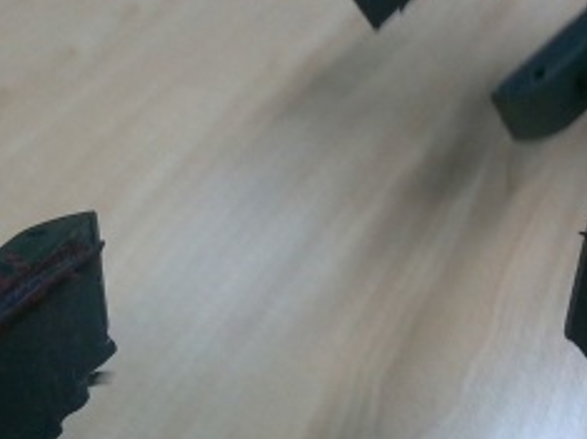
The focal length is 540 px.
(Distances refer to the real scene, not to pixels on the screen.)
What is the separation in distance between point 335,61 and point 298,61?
0.064 ft

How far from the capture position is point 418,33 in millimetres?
300

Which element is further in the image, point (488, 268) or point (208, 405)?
point (488, 268)

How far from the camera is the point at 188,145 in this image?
236 mm

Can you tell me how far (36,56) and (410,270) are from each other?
214 millimetres

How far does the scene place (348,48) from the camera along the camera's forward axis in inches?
11.36

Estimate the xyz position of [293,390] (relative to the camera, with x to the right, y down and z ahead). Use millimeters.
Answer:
(0, 53, 169)

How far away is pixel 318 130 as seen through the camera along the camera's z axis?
24.6cm

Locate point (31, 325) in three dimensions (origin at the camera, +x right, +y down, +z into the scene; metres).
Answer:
(-0.035, 0.014, 0.072)

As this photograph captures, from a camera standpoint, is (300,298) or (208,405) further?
(300,298)

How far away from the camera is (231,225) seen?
0.209 m

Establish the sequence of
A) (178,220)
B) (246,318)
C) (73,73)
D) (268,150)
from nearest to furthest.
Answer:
1. (246,318)
2. (178,220)
3. (268,150)
4. (73,73)

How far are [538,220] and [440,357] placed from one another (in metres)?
0.078

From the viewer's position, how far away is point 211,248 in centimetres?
20.2

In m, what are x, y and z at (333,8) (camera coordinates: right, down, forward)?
(0.023, -0.122, 0.313)

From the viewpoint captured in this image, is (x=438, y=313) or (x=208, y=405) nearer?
(x=208, y=405)

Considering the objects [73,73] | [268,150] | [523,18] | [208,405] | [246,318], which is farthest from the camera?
[523,18]

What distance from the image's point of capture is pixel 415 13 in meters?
0.313

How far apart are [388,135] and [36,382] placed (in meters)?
0.198

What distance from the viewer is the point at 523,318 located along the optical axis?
0.618ft

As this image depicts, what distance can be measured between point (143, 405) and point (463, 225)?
0.135m

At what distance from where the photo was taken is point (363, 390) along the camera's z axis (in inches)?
6.68

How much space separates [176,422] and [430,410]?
0.255ft
